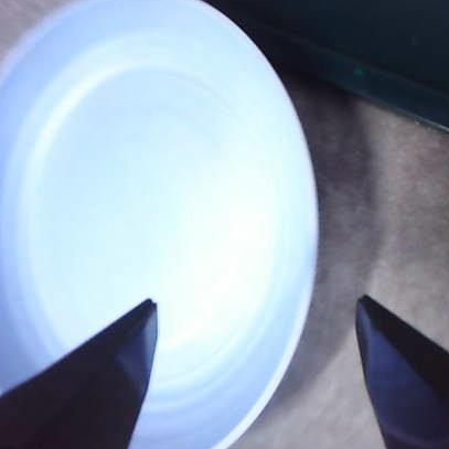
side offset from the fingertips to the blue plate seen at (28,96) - 10.8 centimeters to the left
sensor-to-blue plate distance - 23.6 centimeters
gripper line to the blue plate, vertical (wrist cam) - 3.0 centimeters up
